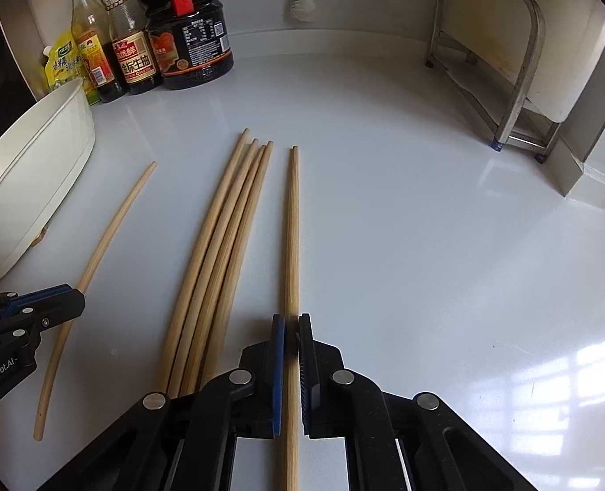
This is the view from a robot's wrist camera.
Q1. The surface at <267, 290> — depth?
A1. I'd say 13.7cm.

Q2. Give the depth of the surface at <296, 51> relative to the camera.
A2. 32.4cm, roughly.

Q3. Depth check: which is nearer the camera, the surface at <508, 346> or the surface at <346, 388>?
A3. The surface at <346, 388> is nearer.

Q4. How far away from the viewer does the surface at <455, 88> sit?
A4. 27.1cm, roughly.

Q5. Can you tell how far the surface at <452, 341> is from the camera?
A5. The depth is 11.9cm.

Q6. Depth estimate for the surface at <117, 284>, please.
A6. That's 14.1cm.

Q7. what's the real distance the surface at <452, 341> to the surface at <508, 346>
A7. I'd say 4.0cm.

